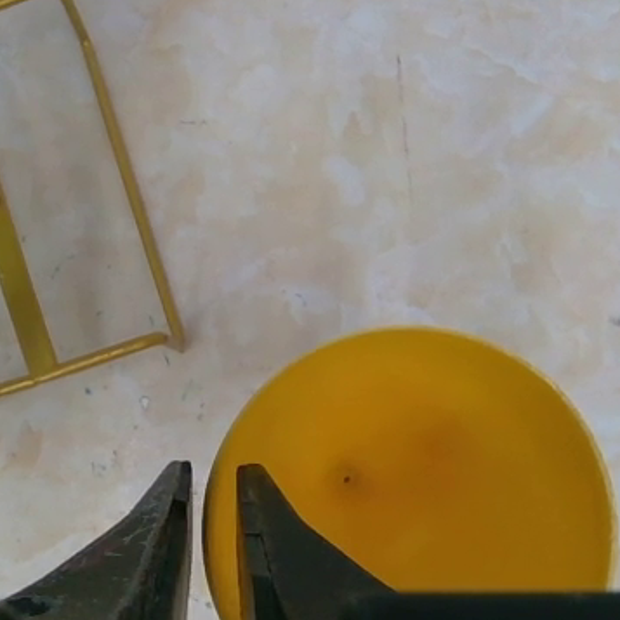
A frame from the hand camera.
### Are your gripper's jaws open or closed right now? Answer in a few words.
Open, with a gap between them.

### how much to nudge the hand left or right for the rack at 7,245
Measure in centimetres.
Left 8.2 cm.

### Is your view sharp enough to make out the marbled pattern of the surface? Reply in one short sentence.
Yes, the image is slightly soft, but the marbled pattern is clear.

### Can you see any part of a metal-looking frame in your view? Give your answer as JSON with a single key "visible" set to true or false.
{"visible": true}

